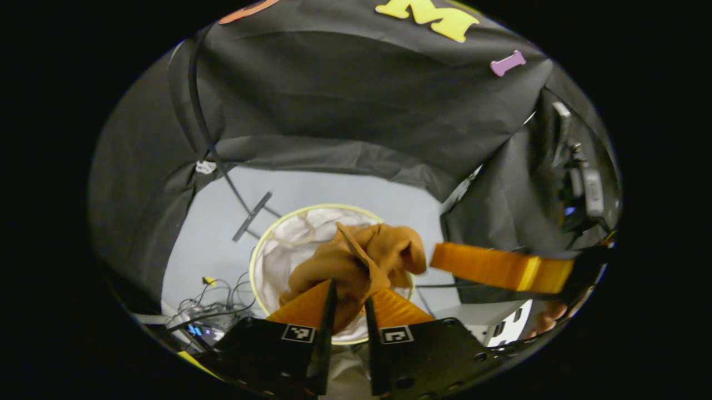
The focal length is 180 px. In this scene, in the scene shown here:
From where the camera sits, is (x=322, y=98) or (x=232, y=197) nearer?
(x=322, y=98)

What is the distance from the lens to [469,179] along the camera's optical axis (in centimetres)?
102.3

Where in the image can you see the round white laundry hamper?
(267,252)

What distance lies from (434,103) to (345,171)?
62.4 cm

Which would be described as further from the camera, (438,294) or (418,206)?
(418,206)

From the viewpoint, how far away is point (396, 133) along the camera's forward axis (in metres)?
0.726

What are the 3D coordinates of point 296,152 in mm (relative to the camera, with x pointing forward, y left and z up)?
(855, 298, 293)

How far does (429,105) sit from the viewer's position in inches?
21.78

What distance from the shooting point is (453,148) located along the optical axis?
31.05 inches

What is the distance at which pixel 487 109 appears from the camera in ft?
1.655

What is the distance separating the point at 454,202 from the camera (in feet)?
3.892

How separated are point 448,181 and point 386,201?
46.7cm

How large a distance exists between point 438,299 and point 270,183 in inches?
48.53

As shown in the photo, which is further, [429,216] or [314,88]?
[429,216]

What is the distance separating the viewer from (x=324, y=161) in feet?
3.026

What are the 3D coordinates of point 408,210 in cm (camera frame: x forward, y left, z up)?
(107.1, -33.8, -5.7)

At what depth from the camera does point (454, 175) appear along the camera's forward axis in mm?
1011

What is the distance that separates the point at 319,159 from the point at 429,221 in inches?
31.80
